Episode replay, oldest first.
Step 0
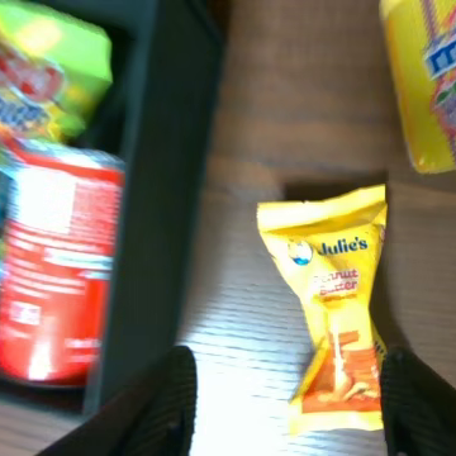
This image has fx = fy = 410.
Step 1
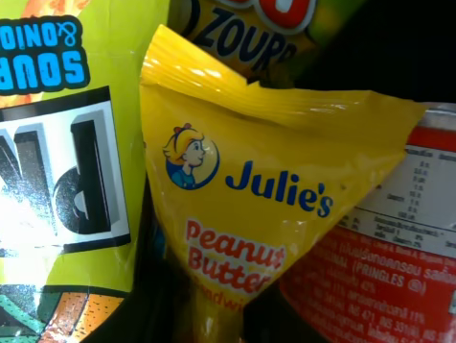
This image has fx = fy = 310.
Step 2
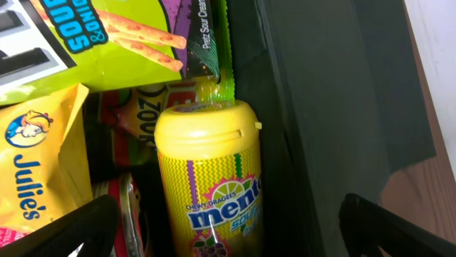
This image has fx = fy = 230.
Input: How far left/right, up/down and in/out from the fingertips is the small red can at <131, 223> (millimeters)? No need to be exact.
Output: left 43 millimeters, down 12 millimeters, forward 5 millimeters
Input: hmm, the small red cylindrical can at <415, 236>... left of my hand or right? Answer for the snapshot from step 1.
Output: right
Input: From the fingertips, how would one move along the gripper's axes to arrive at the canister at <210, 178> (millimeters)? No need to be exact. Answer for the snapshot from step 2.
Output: left 7 millimeters, up 4 millimeters, forward 18 millimeters
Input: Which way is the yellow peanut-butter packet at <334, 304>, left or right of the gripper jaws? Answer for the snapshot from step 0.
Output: right
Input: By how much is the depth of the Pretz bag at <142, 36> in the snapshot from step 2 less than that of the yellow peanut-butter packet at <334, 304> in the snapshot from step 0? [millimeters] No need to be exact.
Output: 103 millimeters
